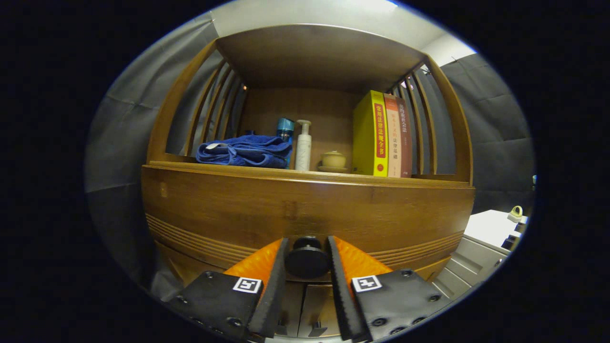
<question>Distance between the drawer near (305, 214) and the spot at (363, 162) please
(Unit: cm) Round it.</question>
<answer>33 centimeters</answer>
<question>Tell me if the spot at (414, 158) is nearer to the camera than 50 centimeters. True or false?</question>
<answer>true</answer>
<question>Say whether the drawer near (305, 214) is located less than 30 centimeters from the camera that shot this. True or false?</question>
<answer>true</answer>
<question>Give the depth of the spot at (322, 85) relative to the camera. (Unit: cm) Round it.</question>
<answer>51 centimeters</answer>
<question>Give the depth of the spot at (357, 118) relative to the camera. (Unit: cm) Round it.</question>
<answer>48 centimeters</answer>
